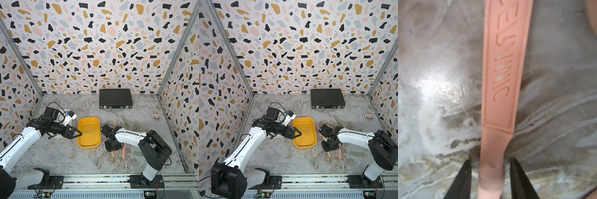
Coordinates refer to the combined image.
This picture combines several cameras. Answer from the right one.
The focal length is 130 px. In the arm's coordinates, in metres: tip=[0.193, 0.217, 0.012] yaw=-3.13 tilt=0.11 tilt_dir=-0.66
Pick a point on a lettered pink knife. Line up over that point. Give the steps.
Lettered pink knife: pixel (501, 58)
Where the gripper would land: (492, 167)
Error right in the image ~ 0.004 m
Error up in the image ~ 0.074 m
Image right, in the arm's axes = (cos(yaw), sin(yaw)) = (cos(-3.13), sin(-3.13)) = (-1.000, -0.012)
Image up, in the arm's axes = (-sin(yaw), cos(yaw)) = (0.012, -1.000)
Move = error right * image right + error up * image up = 0.004 * (-1.000, -0.012) + 0.074 * (0.012, -1.000) = (-0.003, -0.074) m
Target = tip + move = (0.193, 0.217) + (-0.003, -0.074) = (0.190, 0.143) m
Distance to move = sqrt((-0.003)**2 + (-0.074)**2) = 0.074 m
Lined up to begin with (within 0.02 m)? 0.074 >= 0.02, so no
